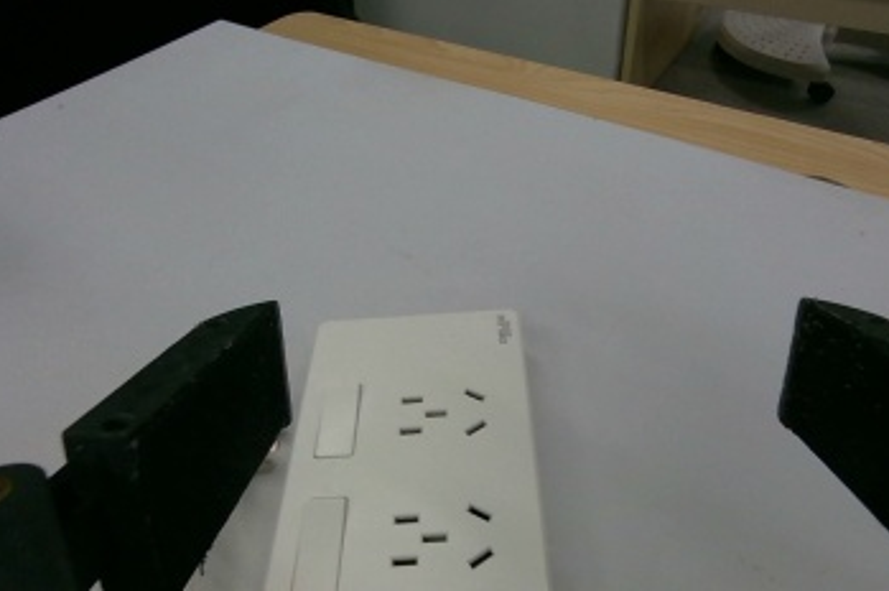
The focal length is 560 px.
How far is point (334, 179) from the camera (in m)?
0.35
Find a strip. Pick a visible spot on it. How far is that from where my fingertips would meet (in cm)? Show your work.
Where the fingertips would meet: pixel (529, 317), depth ~ 11.2 cm
Strip: pixel (419, 464), depth ~ 18.6 cm
Forward = object depth - fingertip depth = 18.6 - 11.2 = 7.4 cm
Right of the fingertips ~ -3.1 cm
Down from the fingertips ~ 5.4 cm
Total distance = sqrt(forward**2 + right**2 + down**2) = sqrt(7.4**2 + (-3.1)**2 + 5.4**2) = 9.7 cm
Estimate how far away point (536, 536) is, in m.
0.17
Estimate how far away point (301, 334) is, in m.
0.26
